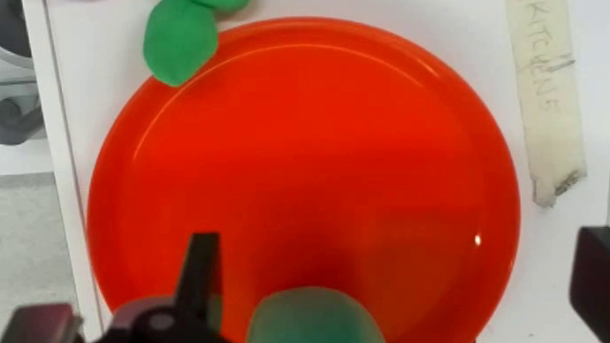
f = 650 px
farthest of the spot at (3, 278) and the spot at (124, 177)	spot at (3, 278)
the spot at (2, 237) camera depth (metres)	1.209
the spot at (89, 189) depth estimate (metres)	0.272
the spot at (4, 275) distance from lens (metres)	1.233
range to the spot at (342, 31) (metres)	0.262
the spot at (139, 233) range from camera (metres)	0.294
